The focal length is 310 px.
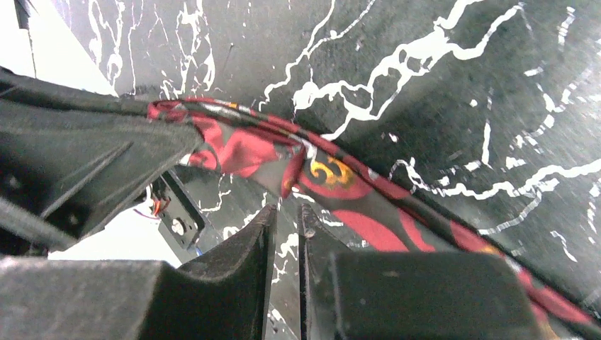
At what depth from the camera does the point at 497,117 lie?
0.125m

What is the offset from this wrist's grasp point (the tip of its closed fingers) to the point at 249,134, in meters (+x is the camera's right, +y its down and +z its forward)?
(-0.020, -0.038, 0.013)

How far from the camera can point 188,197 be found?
12.64 inches

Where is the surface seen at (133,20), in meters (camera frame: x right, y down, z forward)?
(-0.146, -0.132, 0.264)

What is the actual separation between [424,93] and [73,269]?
14.2cm

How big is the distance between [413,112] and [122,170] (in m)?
0.144

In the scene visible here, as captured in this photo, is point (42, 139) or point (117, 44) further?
point (117, 44)

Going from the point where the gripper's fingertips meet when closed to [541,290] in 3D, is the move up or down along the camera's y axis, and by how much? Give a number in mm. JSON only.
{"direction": "down", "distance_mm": 35}

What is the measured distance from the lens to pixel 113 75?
327mm

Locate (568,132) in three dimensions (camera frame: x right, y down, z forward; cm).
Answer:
(9.9, -1.5, 11.3)

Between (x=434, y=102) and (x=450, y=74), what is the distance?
13 millimetres

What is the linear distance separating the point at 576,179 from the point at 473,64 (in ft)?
0.193

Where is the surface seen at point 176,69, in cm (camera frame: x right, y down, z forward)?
(-10.2, -8.5, 25.1)

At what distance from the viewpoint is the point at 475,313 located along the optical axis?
30 millimetres

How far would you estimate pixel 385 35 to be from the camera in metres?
0.141

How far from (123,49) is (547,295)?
0.366 m

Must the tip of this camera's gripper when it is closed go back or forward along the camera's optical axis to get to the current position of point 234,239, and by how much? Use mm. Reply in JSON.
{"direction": "back", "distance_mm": 53}

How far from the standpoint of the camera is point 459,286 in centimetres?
3.2

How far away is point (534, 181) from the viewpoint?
12.5 cm

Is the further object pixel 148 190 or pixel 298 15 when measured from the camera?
pixel 148 190

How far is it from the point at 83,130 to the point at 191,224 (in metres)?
0.212

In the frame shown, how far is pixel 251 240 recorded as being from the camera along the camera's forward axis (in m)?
0.095

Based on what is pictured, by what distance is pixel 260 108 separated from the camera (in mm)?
207

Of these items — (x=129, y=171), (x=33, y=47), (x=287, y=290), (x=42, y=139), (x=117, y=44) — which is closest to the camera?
(x=42, y=139)

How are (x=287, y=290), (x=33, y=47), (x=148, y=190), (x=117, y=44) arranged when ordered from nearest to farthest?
(x=287, y=290), (x=117, y=44), (x=148, y=190), (x=33, y=47)

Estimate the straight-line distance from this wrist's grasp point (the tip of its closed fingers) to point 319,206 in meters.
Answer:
0.060

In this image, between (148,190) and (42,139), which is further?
(148,190)
